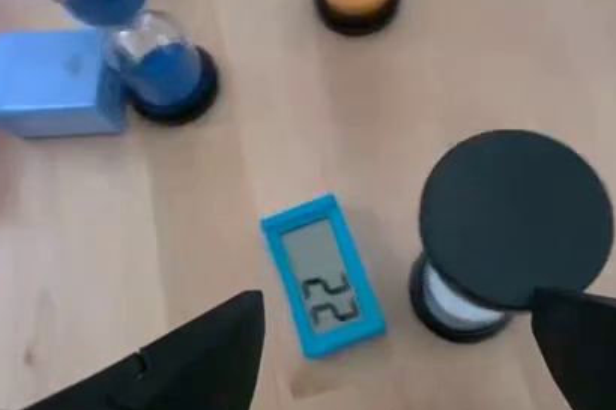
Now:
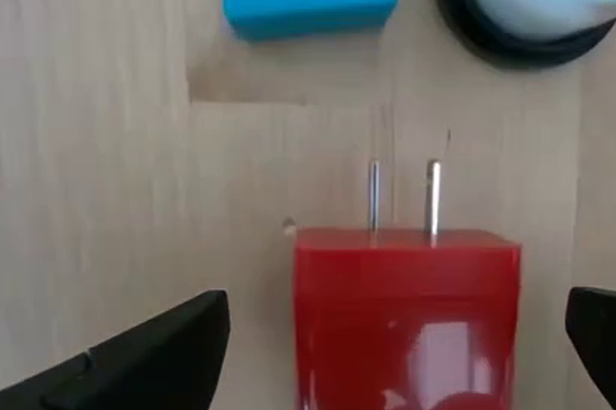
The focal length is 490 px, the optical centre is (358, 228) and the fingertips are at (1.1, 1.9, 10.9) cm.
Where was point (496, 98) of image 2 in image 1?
[462, 360]
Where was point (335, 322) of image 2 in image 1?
out of view
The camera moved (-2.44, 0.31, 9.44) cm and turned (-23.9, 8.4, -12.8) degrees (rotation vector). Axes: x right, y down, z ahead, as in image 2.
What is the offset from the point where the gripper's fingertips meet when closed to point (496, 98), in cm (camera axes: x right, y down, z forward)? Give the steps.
Match in image 1: (462, 360)
Lens distortion: small
Corrected for the turn = (462, 360) rotated by (23.9, -8.4, 12.8) degrees = (379, 164)
Disparity in x = 379 - 496 = -117 px
Pixels from centre = 379 - 358 = 21 px
Depth = (focal length × move right - pixels from centre × move ahead) / disparity = (490 × (-2.44) - 21 × 9.44) / (-117) = (-1195.6 - 198.24) / (-117) = -1393.84 / (-117) = 11.9 cm
Right of the camera = (x - centre x) × depth / focal length = (496 - 358) × 11.9 / 490 = 3.4 cm
Down from the camera = (y - centre y) × depth / focal length = (98 - 228) × 11.9 / 490 = -3.2 cm
Offset = (right, down, depth) - fingertips = (3.4, -3.2, 11.9) - (1.1, 1.9, 10.9) = (2.3, -5.1, 1.0) cm
Between the fingers? no
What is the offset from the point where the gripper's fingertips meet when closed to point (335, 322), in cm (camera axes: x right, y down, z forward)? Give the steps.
Match in image 1: out of view, so can't triangulate
Depth by eye ≈ 9.3 cm
Right of the camera = (x - centre x) × depth / focal length = (335 - 358) × 9.3 / 490 = -0.4 cm
Down from the camera = (y - centre y) × depth / focal length = (322 - 228) × 9.3 / 490 = 1.8 cm
Offset = (right, down, depth) - fingertips = (-0.4, 1.8, 9.3) - (1.1, 1.9, 10.9) = (-1.5, -0.1, -1.6) cm
Between the fingers? yes
